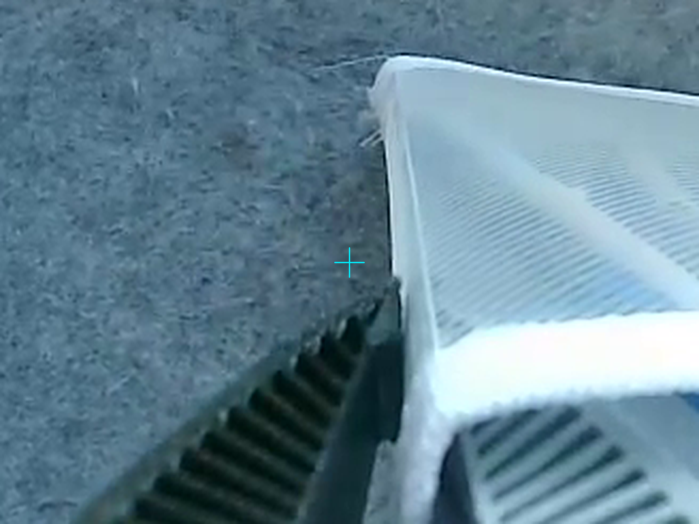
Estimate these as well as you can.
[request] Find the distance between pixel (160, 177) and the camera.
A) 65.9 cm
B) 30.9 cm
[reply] B) 30.9 cm
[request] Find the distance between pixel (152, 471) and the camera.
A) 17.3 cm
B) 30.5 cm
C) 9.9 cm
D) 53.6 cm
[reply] C) 9.9 cm
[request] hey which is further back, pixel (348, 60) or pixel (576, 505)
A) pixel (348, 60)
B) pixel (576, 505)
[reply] A) pixel (348, 60)
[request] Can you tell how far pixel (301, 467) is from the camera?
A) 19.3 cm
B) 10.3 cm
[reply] B) 10.3 cm
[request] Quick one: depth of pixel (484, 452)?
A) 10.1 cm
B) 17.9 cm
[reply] A) 10.1 cm
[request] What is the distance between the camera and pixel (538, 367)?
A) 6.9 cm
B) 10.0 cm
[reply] B) 10.0 cm
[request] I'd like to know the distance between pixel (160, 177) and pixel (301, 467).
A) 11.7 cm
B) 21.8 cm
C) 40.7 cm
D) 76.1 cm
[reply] B) 21.8 cm
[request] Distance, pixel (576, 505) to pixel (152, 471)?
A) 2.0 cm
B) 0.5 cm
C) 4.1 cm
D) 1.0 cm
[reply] C) 4.1 cm
